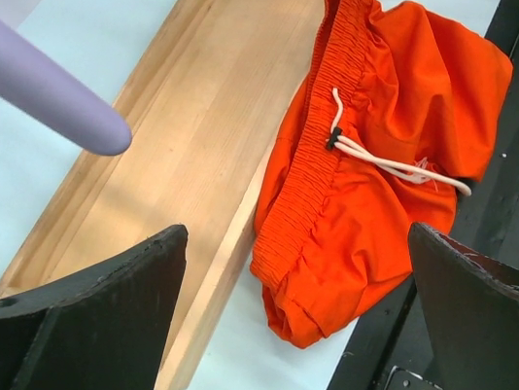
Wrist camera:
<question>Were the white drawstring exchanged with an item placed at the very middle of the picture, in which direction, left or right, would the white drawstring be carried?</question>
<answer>left</answer>
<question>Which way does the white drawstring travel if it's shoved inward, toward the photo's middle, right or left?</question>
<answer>left</answer>
